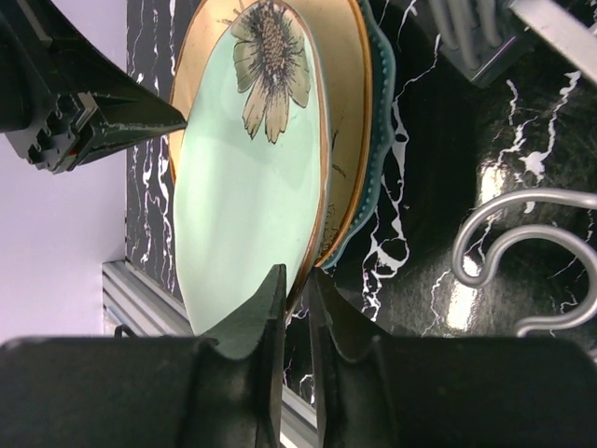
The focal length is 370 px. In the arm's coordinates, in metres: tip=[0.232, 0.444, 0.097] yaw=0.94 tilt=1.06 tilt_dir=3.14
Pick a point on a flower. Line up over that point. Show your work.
Flower: pixel (270, 60)
Spot straight below the gripper: (403, 252)
Error right in the picture ≈ -0.053 m
Error up in the picture ≈ 0.106 m
Picture right, in the arm's axes = (cos(yaw), sin(yaw)) = (cos(0.94), sin(0.94)) = (0.590, 0.808)
Picture up, in the arm's axes = (-sin(yaw), cos(yaw)) = (-0.808, 0.590)
Move = error right × picture right + error up × picture up = -0.053 × (0.590, 0.808) + 0.106 × (-0.808, 0.590) = (-0.117, 0.020) m
Goal = tip + move = (0.232, 0.444) + (-0.117, 0.020) = (0.115, 0.464) m
Distance to move = √((-0.117)² + 0.020²) = 0.119 m
Lined up to begin with (within 0.02 m)? 0.119 ≥ 0.02, so no
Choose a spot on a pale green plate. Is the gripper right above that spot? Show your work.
Pale green plate: pixel (229, 144)
Spot straight below the gripper: (403, 252)
Error right in the picture ≈ -0.100 m
Error up in the picture ≈ 0.066 m
Picture right, in the arm's axes = (cos(yaw), sin(yaw)) = (cos(0.94), sin(0.94)) = (0.590, 0.808)
Picture up, in the arm's axes = (-sin(yaw), cos(yaw)) = (-0.808, 0.590)
Move = error right × picture right + error up × picture up = -0.100 × (0.590, 0.808) + 0.066 × (-0.808, 0.590) = (-0.112, -0.042) m
Goal = tip + move = (0.232, 0.444) + (-0.112, -0.042) = (0.120, 0.402) m
Distance to move = √((-0.112)² + (-0.042)²) = 0.120 m
Lined up (within 0.02 m)? 0.120 ≥ 0.02, so no
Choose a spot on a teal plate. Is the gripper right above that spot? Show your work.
Teal plate: pixel (382, 53)
Spot straight below the gripper: (403, 252)
Error right in the picture ≈ 0.005 m (measured parallel to the ground, though from here the point appears left of the landing spot)
Error up in the picture ≈ 0.099 m
Picture right, in the arm's axes = (cos(yaw), sin(yaw)) = (cos(0.94), sin(0.94)) = (0.590, 0.808)
Picture up, in the arm's axes = (-sin(yaw), cos(yaw)) = (-0.808, 0.590)
Move = error right × picture right + error up × picture up = 0.005 × (0.590, 0.808) + 0.099 × (-0.808, 0.590) = (-0.077, 0.062) m
Goal = tip + move = (0.232, 0.444) + (-0.077, 0.062) = (0.155, 0.506) m
Distance to move = √((-0.077)² + 0.062²) = 0.099 m
Lined up (within 0.02 m)? 0.099 ≥ 0.02, so no
